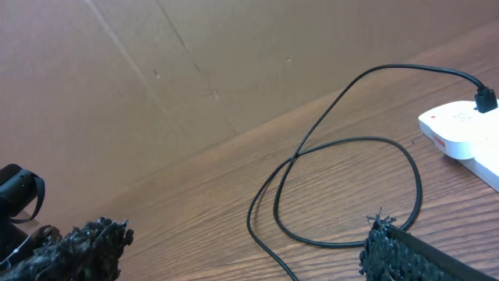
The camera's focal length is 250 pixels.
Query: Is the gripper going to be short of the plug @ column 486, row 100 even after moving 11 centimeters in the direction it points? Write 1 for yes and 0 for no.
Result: 1
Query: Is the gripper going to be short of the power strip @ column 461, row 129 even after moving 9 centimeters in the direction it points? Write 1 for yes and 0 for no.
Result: 1
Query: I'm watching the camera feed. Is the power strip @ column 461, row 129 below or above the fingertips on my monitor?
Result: In the picture, the power strip @ column 461, row 129 is above the fingertips.
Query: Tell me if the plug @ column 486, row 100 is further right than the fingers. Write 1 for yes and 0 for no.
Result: 1
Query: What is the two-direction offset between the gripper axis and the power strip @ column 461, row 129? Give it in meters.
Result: You'd move 0.213 meters to the right and 0.024 meters down.
